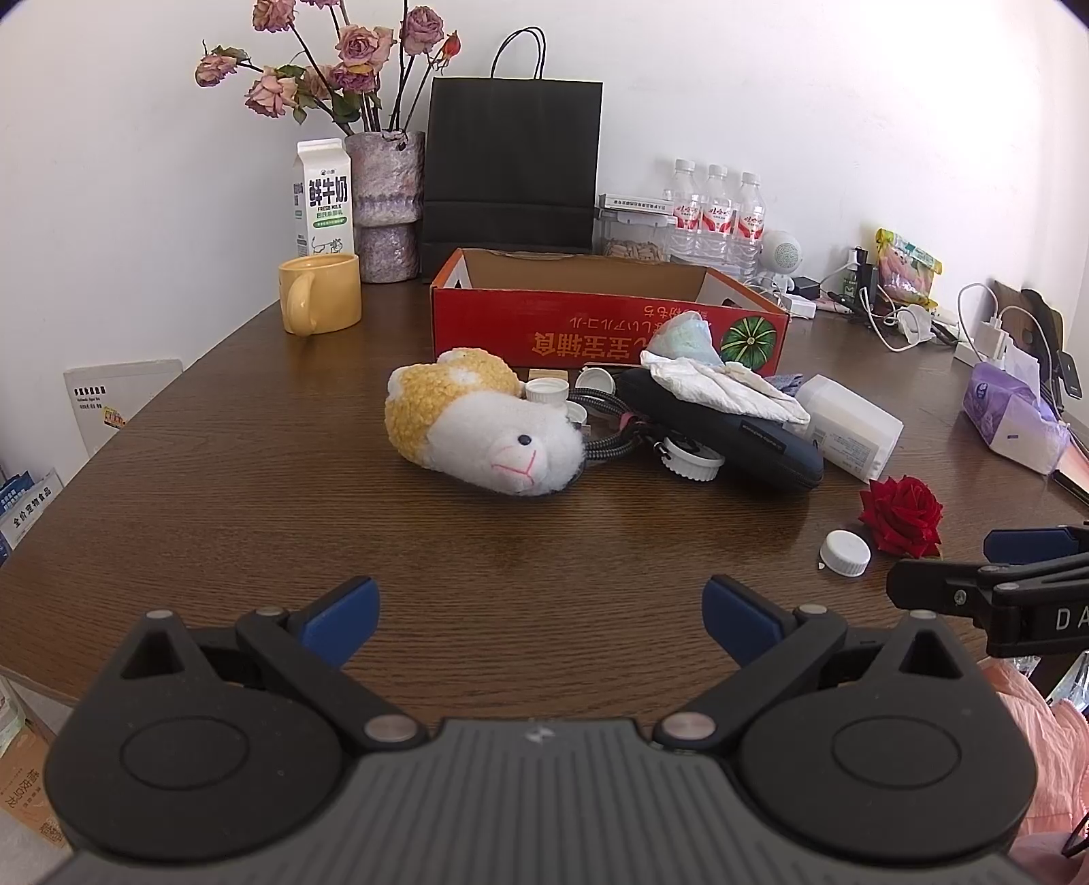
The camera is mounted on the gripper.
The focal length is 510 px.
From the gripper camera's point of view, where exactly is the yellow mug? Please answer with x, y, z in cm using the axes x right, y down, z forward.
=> -23.4, -17.6, 48.0
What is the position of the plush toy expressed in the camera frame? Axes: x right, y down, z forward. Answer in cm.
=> -4.2, -1.8, 25.9
